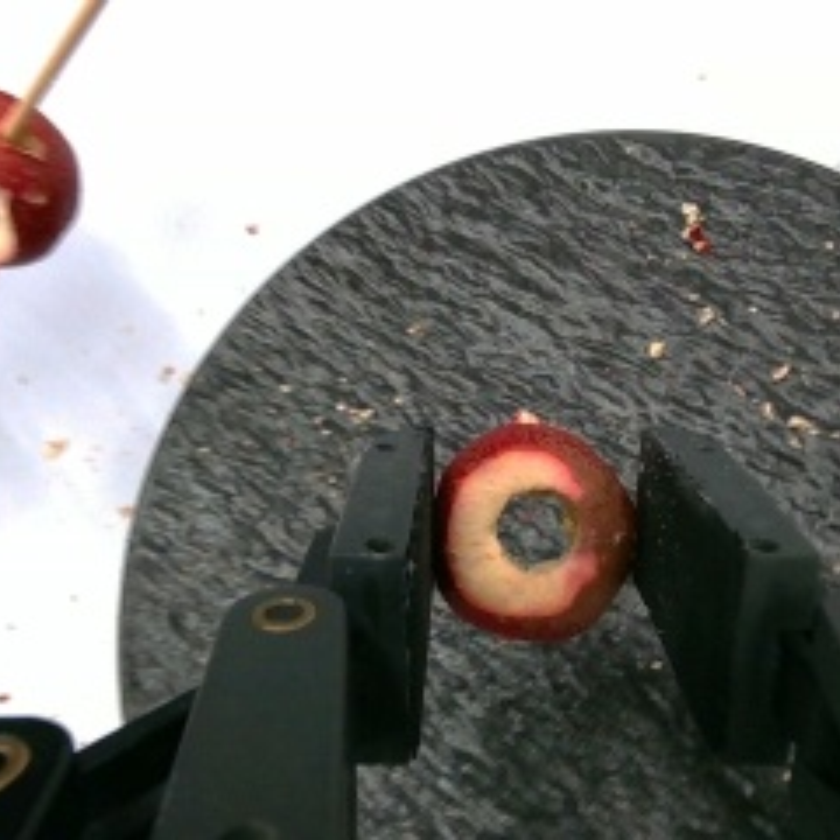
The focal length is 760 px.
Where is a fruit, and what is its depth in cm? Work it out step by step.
Position in the image: (537, 603)
Endpoints: (530, 639), (541, 426)
Span in pixels = √((541 - 530)² + (639 - 426)²) = 213 px
True span ≈ 2.7 cm
Depth = focal length · true span / span in pixels = 760 · 2.7 / 213 = 9.6 cm
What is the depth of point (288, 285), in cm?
20.4
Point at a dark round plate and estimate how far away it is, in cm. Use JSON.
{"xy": [505, 292], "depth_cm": 19.5}
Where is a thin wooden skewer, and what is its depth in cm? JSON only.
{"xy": [15, 120], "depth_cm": 13.1}
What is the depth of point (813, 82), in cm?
20.9
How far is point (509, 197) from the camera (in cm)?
19.8
